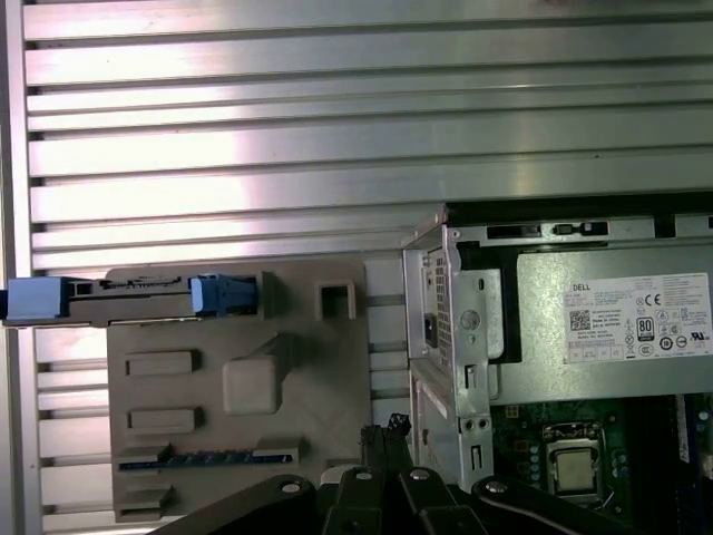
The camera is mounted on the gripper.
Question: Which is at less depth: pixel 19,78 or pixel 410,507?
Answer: Pixel 410,507

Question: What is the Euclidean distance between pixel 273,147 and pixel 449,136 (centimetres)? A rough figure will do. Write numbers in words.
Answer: Fifteen centimetres

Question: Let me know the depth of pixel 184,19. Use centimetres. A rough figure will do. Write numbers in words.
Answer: Thirty-eight centimetres

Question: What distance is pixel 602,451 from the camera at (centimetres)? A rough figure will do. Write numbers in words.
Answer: Thirty-six centimetres

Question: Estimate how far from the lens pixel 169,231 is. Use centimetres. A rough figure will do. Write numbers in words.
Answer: Thirty-eight centimetres

